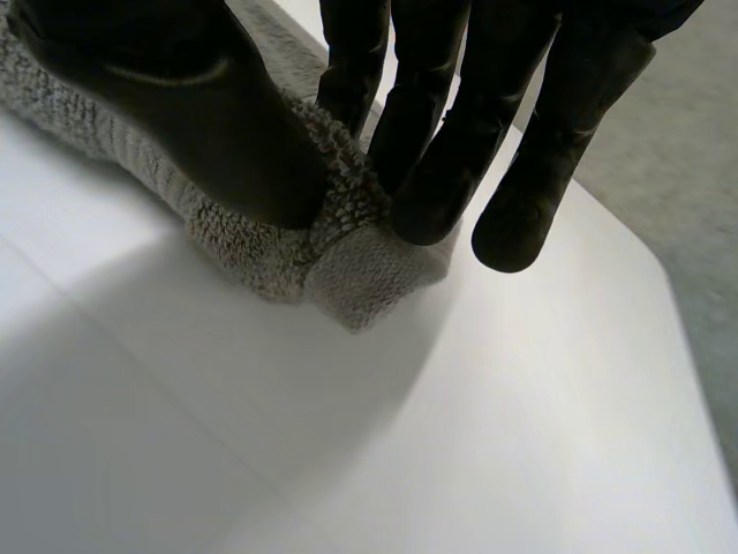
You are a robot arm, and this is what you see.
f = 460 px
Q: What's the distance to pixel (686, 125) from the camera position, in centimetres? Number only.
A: 49.1
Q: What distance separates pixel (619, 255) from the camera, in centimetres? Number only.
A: 45.4
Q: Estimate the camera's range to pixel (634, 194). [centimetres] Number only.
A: 54.0
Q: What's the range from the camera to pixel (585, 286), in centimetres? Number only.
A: 33.5
